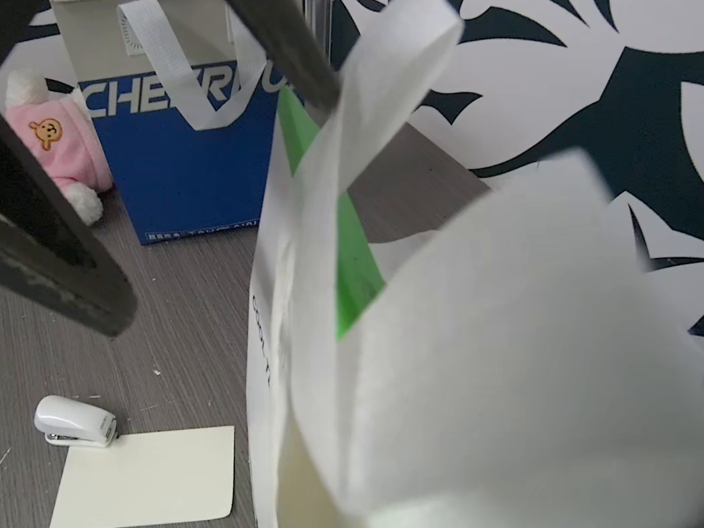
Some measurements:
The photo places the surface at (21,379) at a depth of 37 centimeters.
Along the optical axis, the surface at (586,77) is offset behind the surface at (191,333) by 7 centimeters.
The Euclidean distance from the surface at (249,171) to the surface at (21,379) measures 29 centimeters.
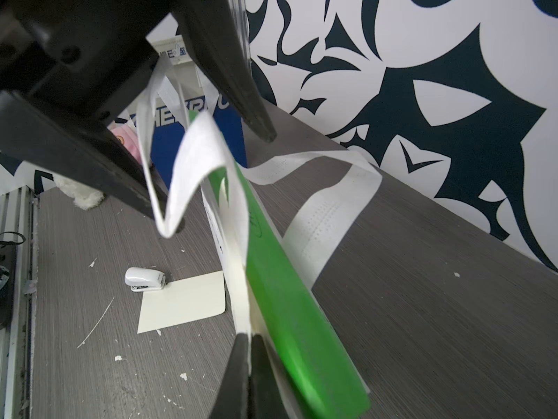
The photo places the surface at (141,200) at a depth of 10 centimeters.
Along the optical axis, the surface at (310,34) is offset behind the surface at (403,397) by 27 centimeters.
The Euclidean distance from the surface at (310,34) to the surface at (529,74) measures 40 centimeters.
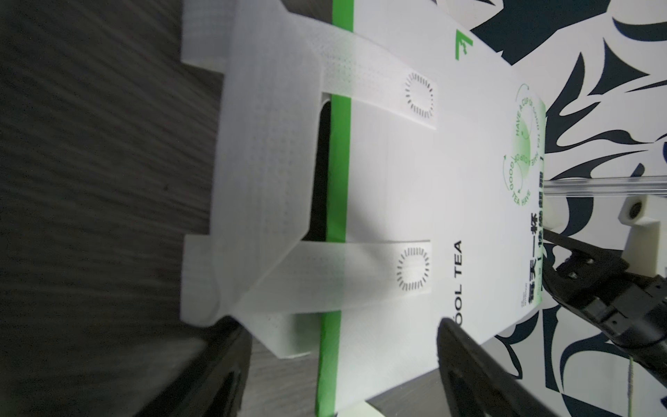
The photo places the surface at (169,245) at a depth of 8 centimeters.
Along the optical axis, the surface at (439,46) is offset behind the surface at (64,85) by 8 centimeters.
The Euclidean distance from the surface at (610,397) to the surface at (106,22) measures 89 centimeters.
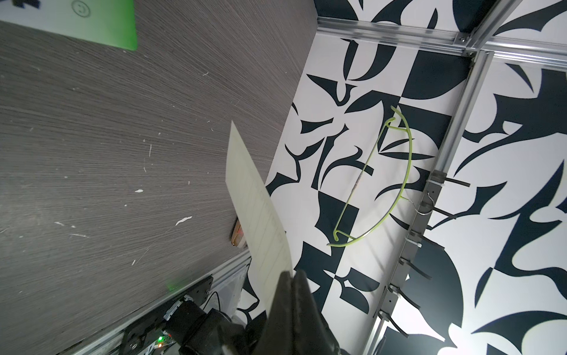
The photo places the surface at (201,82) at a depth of 31 centimeters.
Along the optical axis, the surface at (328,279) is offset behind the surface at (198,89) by 32 centimeters.
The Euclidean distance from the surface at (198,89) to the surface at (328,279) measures 60 centimeters.
